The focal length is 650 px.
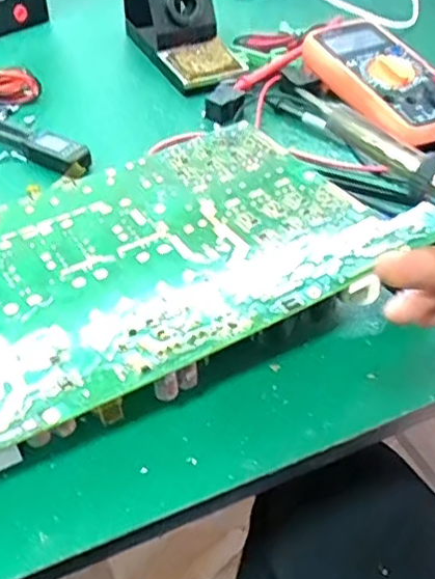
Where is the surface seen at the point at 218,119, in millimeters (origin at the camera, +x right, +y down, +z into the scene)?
(1, -154, 609)

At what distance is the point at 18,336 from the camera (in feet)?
1.163

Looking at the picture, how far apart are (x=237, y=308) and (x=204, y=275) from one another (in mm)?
37

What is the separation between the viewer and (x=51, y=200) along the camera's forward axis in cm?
44.9

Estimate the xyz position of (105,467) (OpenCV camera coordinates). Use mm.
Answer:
(-60, 95, 339)

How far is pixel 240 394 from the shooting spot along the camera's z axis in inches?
15.02

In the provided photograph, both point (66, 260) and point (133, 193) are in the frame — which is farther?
point (133, 193)

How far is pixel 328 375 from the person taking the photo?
15.40 inches

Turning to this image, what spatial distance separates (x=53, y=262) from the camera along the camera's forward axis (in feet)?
1.319

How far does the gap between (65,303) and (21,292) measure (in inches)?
1.18

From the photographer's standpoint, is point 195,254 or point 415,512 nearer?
point 195,254

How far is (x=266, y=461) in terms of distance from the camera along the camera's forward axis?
0.348 metres

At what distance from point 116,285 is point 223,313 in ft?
0.226

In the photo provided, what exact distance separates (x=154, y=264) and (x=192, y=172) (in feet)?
0.327

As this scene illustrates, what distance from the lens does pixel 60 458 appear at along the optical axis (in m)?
0.343

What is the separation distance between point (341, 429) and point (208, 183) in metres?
0.192

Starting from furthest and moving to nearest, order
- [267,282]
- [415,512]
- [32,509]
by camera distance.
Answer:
[415,512]
[267,282]
[32,509]

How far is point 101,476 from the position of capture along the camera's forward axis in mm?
336

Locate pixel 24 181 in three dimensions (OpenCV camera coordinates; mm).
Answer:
(-159, -89, 539)

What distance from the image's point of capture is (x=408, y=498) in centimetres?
58.3

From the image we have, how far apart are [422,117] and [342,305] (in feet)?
0.800

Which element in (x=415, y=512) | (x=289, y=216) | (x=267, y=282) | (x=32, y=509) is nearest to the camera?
(x=32, y=509)
